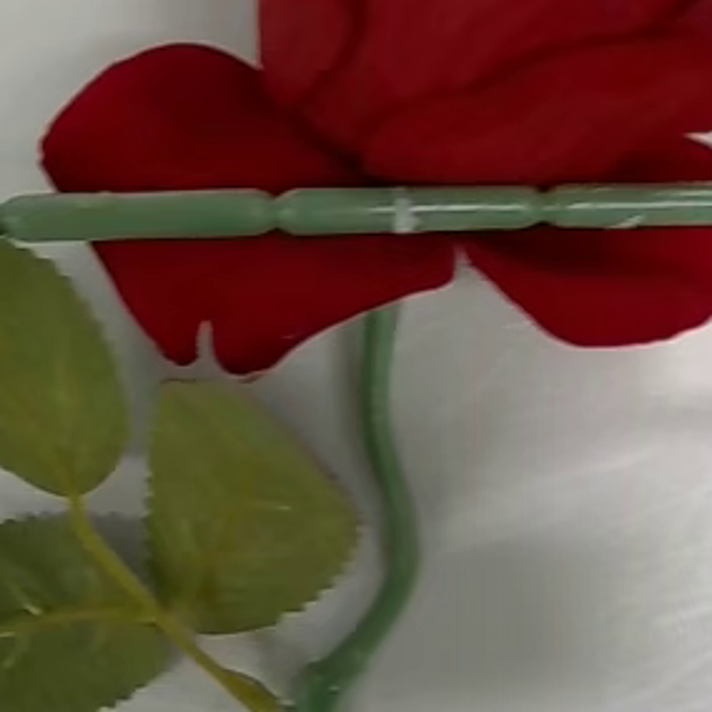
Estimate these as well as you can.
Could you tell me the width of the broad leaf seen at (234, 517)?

1.2 inches.

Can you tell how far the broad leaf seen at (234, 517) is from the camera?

5.7 inches.

